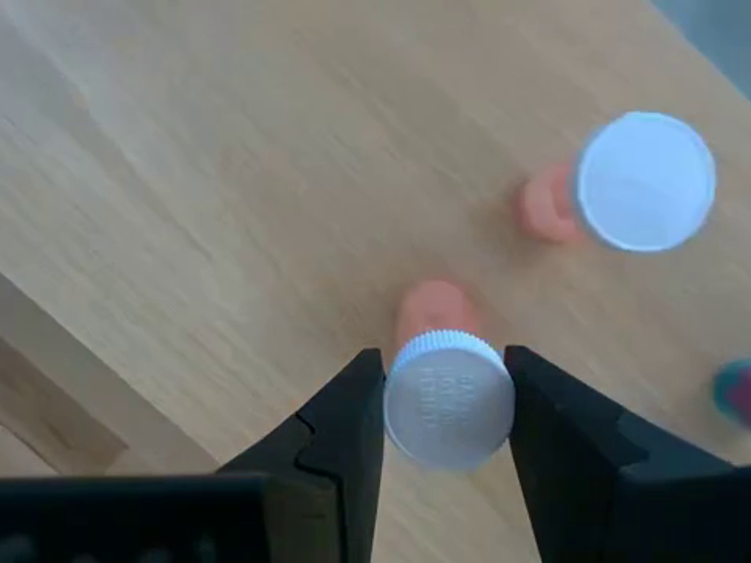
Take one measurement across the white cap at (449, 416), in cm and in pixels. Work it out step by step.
Real size: about 2.5 cm
Endpoints: (449, 330), (449, 468)
Apparent size = 468 - 330 = 138 px
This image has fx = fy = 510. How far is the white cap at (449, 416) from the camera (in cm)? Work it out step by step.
Distance = focal length * real size / apparent size = 510 * 2.5 / 138 = 9.2 cm
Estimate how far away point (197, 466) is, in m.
0.315
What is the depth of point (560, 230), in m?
0.155
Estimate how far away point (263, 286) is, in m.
0.157
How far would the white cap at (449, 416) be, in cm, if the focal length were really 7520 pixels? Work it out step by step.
Distance = focal length * real size / apparent size = 7520 * 2.5 / 138 = 136.2 cm
